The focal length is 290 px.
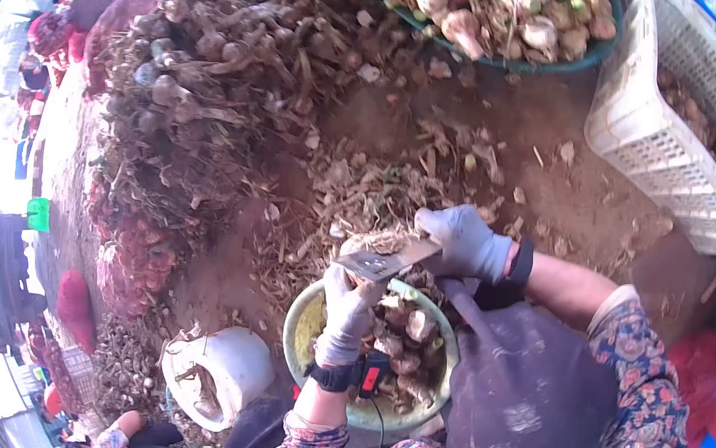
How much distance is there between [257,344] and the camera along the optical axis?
0.699m

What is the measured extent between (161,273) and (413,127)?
0.850 m

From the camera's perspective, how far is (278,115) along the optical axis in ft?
1.755

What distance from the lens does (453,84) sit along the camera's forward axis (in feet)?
1.724

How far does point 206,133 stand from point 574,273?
646 mm

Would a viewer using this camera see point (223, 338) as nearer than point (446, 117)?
No

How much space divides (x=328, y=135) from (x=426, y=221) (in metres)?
0.387

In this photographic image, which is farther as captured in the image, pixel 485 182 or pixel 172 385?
pixel 172 385

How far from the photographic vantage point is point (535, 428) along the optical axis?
0.099 metres

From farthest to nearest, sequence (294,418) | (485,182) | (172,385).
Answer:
1. (172,385)
2. (485,182)
3. (294,418)

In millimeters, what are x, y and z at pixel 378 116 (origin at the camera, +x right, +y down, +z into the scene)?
(44, -226, 579)

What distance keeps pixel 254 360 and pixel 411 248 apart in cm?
57.8

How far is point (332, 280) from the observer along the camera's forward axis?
1.074 feet

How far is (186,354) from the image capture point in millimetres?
528

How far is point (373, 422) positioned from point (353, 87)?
2.436 feet

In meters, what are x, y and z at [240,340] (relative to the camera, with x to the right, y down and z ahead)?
(-0.312, 0.309, 0.675)

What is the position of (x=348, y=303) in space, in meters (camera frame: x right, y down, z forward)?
(-0.010, 0.084, 0.300)

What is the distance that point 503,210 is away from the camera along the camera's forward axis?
20.36 inches

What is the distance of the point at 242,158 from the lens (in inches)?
23.70

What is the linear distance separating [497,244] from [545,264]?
6.7 cm

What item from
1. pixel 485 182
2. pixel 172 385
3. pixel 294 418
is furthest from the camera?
pixel 172 385

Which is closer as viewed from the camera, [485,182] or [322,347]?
[322,347]

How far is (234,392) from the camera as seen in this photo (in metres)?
0.542
